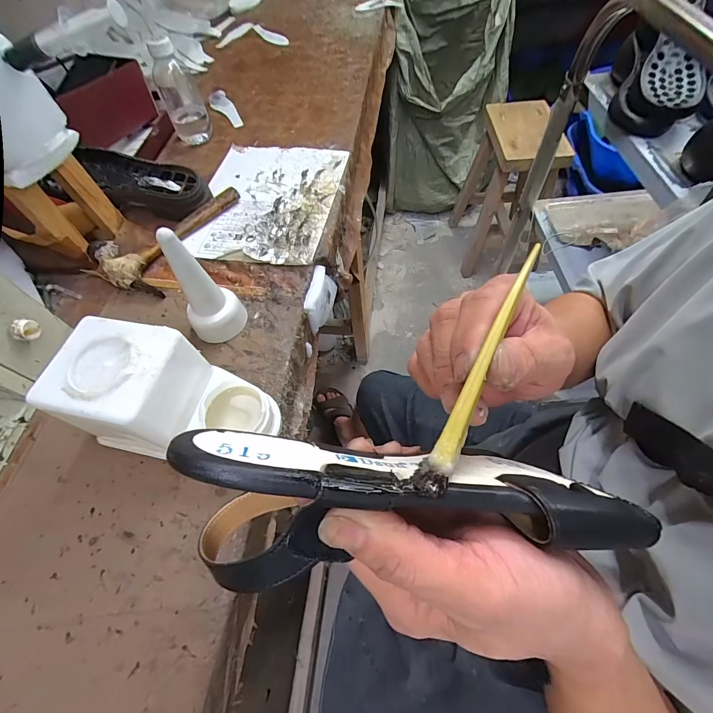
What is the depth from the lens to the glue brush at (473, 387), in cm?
15.0
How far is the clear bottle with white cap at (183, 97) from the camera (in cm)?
67.6
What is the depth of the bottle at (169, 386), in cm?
36.6
